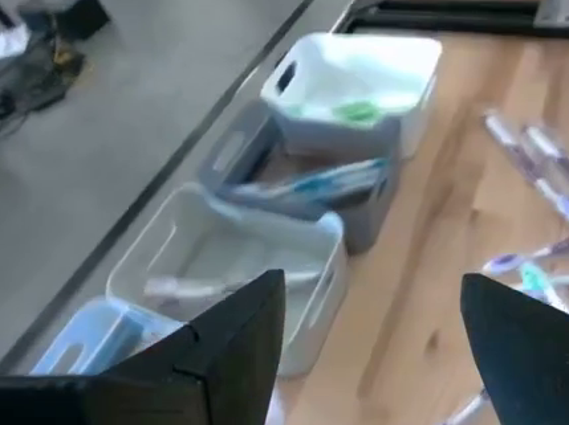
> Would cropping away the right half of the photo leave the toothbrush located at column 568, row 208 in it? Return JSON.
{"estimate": "no"}
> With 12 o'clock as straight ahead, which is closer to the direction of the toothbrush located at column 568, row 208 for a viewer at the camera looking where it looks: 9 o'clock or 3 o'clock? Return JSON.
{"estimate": "3 o'clock"}
